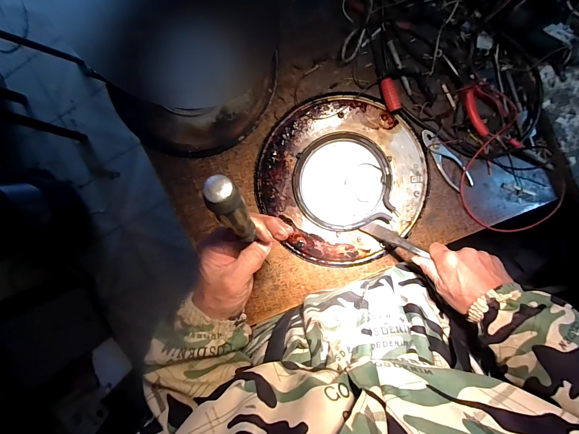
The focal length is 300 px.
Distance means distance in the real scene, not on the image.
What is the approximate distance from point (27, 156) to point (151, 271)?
0.693 metres

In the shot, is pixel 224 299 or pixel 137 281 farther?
pixel 137 281

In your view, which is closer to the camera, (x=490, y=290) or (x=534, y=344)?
(x=534, y=344)

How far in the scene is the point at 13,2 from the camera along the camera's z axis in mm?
1216

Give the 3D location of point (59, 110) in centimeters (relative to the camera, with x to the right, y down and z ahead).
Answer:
(-98.1, -45.6, 127.1)

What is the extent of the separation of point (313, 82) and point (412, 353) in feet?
1.469

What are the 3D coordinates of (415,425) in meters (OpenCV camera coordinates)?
(0.086, 0.142, 0.202)

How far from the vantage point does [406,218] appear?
521 millimetres

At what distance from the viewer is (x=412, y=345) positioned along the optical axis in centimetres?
36.9

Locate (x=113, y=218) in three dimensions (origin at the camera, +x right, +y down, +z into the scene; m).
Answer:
(-0.803, 0.005, 1.358)

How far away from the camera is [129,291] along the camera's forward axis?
1.416 meters

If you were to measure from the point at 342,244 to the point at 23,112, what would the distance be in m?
1.524

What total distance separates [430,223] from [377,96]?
0.803 feet

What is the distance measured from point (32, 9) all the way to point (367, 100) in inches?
60.97

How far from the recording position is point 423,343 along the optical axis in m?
0.379

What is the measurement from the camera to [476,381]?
0.822 ft

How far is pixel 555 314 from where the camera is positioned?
323 mm

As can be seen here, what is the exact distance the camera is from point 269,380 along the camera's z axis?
0.268 meters

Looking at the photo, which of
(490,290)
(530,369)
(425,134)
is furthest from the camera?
(425,134)

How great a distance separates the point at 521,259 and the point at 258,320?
38.74 inches

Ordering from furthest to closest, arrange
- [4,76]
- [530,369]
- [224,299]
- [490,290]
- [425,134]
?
[4,76], [425,134], [490,290], [530,369], [224,299]

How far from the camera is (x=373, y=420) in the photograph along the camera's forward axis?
0.621 ft

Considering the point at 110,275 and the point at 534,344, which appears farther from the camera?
the point at 110,275
